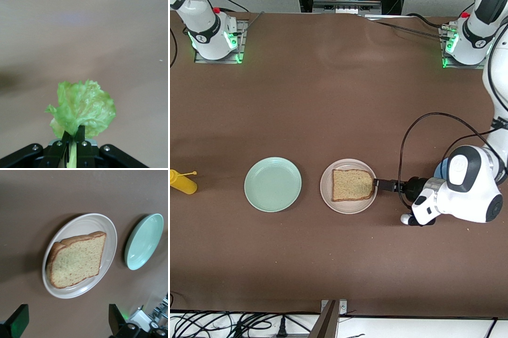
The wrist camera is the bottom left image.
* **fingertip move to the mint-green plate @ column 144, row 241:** Right: 246 millimetres, up: 82 millimetres, forward: 325 millimetres
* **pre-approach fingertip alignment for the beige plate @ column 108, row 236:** Right: 84 millimetres, up: 92 millimetres
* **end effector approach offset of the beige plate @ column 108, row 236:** 173 millimetres
